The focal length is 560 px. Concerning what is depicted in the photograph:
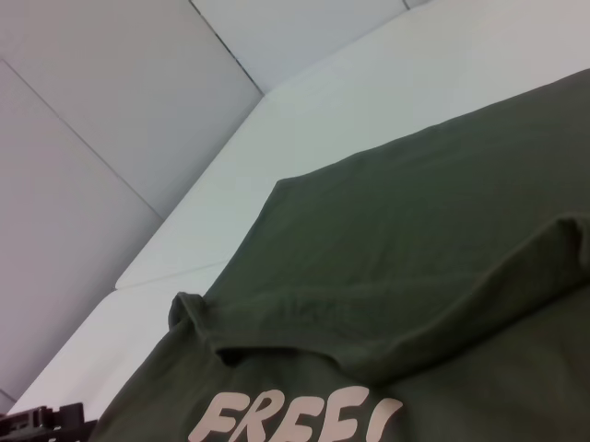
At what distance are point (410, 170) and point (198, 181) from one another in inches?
25.38

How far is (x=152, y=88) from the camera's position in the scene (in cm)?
111.2

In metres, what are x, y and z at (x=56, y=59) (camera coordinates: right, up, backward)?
(-0.429, 0.288, -0.993)

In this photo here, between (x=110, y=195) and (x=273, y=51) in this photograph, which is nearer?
(x=110, y=195)

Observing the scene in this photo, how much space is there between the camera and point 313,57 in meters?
1.173

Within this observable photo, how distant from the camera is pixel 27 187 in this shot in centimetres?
93.0

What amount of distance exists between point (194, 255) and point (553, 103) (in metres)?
0.513

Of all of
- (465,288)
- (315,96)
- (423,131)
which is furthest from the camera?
(315,96)

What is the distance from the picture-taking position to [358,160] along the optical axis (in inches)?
26.07

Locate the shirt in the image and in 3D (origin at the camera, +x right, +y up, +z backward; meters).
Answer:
[415,239], at (0.094, -0.014, -0.458)

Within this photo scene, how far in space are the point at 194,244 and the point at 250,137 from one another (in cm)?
34.5

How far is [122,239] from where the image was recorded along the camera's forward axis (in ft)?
3.371

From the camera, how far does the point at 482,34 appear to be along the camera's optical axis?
27.71 inches

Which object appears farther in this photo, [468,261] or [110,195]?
[110,195]

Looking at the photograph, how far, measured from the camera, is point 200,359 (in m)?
0.540

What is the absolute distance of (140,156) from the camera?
1076mm

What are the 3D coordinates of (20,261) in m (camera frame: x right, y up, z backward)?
(-0.449, -0.063, -0.906)

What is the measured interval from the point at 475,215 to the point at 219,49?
0.939 meters

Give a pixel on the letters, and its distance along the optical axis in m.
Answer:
(295, 415), 0.380 m
